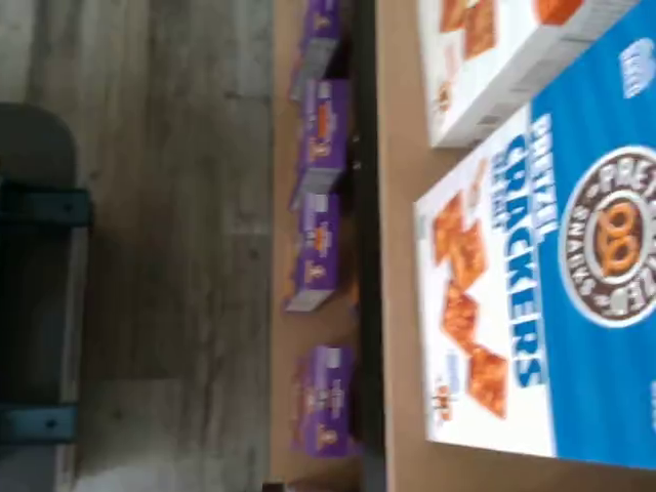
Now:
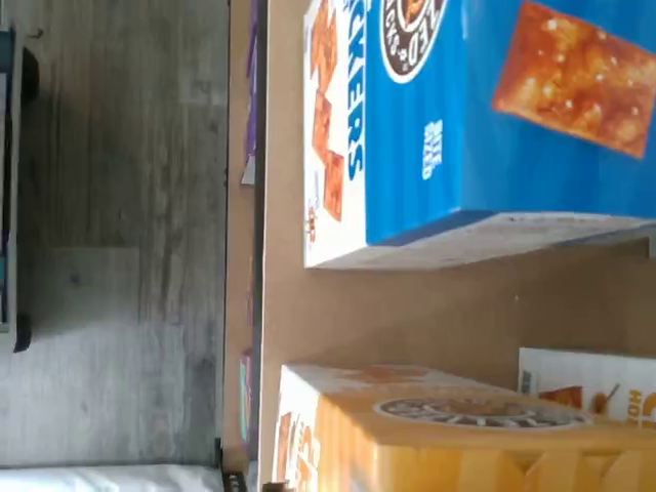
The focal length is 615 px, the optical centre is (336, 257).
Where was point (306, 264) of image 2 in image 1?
[432, 438]
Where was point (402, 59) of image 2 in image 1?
[601, 305]
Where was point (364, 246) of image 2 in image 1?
[548, 456]
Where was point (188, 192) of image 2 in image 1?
[229, 320]
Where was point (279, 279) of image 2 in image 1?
[405, 452]
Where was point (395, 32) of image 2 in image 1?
[586, 275]
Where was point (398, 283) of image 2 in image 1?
hidden
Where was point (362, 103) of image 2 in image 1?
[537, 321]
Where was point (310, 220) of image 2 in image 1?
[439, 398]
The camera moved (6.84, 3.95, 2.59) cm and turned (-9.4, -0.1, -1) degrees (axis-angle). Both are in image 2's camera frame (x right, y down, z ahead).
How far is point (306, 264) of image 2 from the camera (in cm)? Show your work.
In image 1: (432, 438)
Lens distortion: small
Corrected for the turn = (432, 438) rotated by (9.4, 0.1, 1) degrees = (428, 334)
Parallax in x = 428 − 306 = 122 px
Pixels from centre = 428 − 336 = 92 px
Depth = (focal length × move right − pixels from centre × move ahead) ÷ parallax = (615 × 6.84 − 92 × 2.59) ÷ 122 = (4206.6 − 238.28) ÷ 122 = 3968.32 ÷ 122 = 32.5 cm
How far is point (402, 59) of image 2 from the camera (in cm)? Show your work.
In image 1: (601, 305)
Lens distortion: small
Corrected for the turn = (601, 305) rotated by (9.4, 0.1, 1) degrees = (602, 209)
Parallax in x = 602 − 402 = 200 px
Pixels from centre = 602 − 336 = 266 px
Depth = (focal length × move right − pixels from centre × move ahead) ÷ parallax = (615 × 6.84 − 266 × 2.59) ÷ 200 = (4206.6 − 688.94) ÷ 200 = 3517.66 ÷ 200 = 17.6 cm
